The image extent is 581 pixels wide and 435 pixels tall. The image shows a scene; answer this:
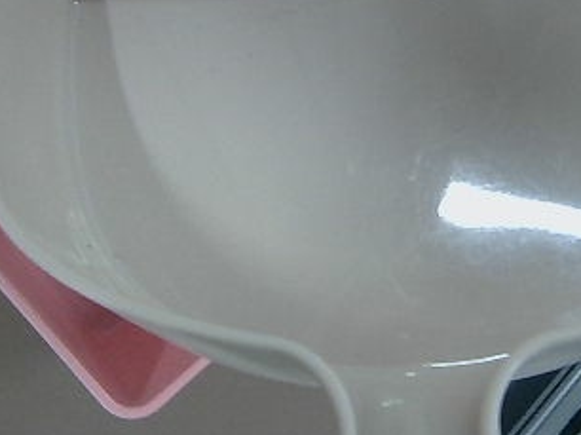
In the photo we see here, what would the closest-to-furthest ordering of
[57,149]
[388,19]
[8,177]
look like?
[8,177]
[57,149]
[388,19]

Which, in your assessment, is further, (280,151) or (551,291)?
(280,151)

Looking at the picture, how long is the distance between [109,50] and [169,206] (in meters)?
0.052

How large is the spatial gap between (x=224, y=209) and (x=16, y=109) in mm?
59

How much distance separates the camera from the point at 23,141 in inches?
8.87

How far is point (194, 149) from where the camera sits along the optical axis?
0.248 metres

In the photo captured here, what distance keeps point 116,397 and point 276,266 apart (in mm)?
128

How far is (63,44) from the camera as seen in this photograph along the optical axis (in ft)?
0.829

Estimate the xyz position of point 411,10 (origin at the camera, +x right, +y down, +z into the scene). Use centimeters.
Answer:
(3.6, -6.2, 25.9)

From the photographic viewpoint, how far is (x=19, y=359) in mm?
429

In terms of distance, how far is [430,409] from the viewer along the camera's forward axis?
154 millimetres

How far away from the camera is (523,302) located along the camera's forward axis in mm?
221

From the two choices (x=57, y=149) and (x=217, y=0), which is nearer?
(x=57, y=149)

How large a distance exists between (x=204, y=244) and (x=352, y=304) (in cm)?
4.2

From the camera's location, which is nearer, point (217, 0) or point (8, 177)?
point (8, 177)

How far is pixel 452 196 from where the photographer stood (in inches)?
9.50

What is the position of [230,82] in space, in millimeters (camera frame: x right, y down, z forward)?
(-17, -39, 256)

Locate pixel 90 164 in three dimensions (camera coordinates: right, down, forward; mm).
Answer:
(-53, -14, 242)

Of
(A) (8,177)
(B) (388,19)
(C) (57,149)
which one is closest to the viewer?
(A) (8,177)

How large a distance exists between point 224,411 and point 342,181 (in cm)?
25.1

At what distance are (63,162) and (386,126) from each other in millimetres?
89

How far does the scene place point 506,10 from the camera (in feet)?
0.842

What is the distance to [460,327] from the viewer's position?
0.217 meters
